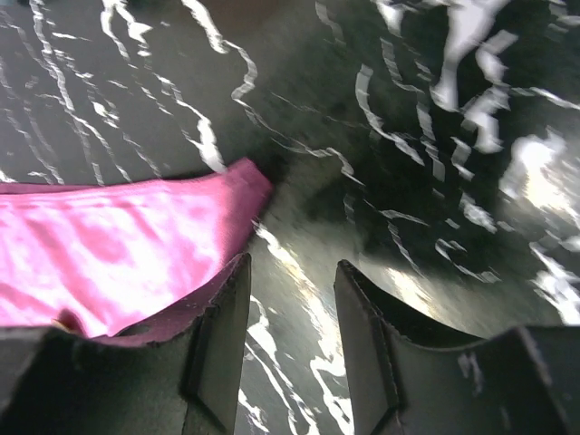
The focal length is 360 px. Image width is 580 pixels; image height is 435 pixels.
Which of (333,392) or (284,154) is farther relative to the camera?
(333,392)

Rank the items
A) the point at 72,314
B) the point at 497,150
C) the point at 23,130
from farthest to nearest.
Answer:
the point at 72,314 > the point at 23,130 > the point at 497,150

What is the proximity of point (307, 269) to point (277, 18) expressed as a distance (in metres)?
0.111

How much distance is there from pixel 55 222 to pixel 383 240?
0.254 metres

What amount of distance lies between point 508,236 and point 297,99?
98mm

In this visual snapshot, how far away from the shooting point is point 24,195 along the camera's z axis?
0.281m

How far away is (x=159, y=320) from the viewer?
0.278 ft

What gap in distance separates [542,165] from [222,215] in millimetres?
134

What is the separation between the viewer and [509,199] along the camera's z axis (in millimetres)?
124

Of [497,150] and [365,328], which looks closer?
[365,328]

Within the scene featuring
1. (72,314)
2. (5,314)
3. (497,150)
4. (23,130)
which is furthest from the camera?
(5,314)

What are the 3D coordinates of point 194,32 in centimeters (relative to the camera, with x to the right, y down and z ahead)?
(-4.6, -8.7, 16.2)

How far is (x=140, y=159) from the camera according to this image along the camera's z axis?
20.6 cm

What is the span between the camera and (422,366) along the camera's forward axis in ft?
0.163

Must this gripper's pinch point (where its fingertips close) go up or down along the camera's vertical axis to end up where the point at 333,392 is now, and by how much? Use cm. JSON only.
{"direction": "down", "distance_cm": 7.4}

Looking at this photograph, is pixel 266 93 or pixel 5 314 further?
pixel 5 314

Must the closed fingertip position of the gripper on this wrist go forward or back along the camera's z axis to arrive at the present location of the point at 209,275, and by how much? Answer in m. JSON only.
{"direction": "forward", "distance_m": 0.050}

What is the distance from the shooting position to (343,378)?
18.6 cm

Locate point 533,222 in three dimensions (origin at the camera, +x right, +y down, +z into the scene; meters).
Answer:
(0.083, 0.000, 0.122)

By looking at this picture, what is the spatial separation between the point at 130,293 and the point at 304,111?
0.619 ft

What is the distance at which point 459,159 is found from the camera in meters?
0.127

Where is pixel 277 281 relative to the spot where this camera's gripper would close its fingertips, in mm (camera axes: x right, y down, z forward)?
(-7, 12, 37)

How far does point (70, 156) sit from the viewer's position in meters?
0.238

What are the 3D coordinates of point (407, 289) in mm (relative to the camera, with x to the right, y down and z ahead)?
(49, 29, 153)

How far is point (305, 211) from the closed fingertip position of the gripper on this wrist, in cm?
2.9

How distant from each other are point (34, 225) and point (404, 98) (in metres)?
0.304

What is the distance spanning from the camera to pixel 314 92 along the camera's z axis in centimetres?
14.5
